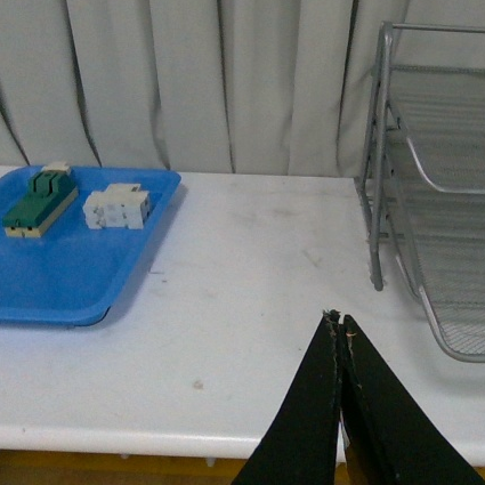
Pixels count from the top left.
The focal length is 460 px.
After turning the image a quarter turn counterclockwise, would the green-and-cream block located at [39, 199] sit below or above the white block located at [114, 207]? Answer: below
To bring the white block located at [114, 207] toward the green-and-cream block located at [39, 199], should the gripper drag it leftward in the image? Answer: yes
